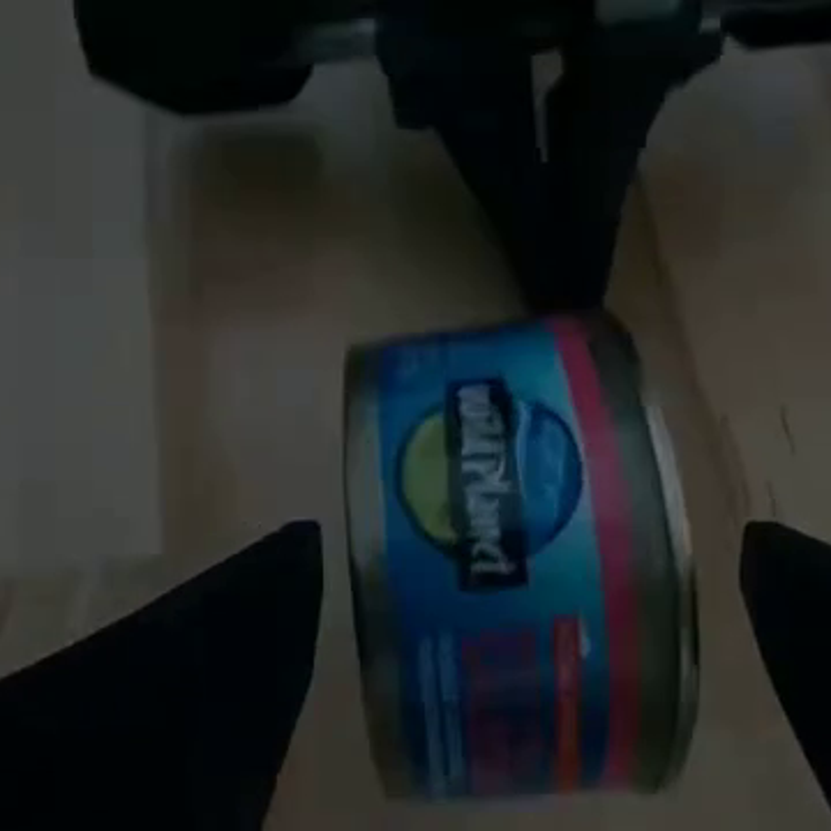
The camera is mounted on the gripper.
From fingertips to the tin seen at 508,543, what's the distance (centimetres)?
1.0
